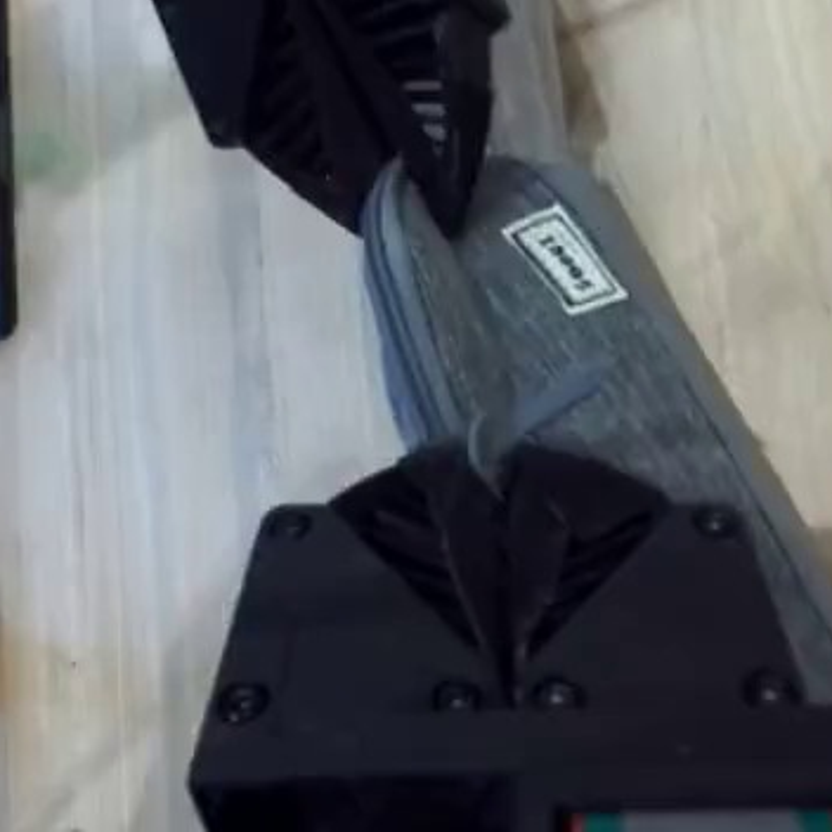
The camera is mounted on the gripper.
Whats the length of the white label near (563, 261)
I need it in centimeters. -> 3.2 cm or so.
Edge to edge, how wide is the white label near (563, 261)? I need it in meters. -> Close to 0.018 m.
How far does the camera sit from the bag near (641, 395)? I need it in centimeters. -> About 22.4 cm from the camera.
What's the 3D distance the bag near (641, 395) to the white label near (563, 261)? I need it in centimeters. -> The distance is about 4.3 cm.
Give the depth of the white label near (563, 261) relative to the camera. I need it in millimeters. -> Somewhere near 234 mm.
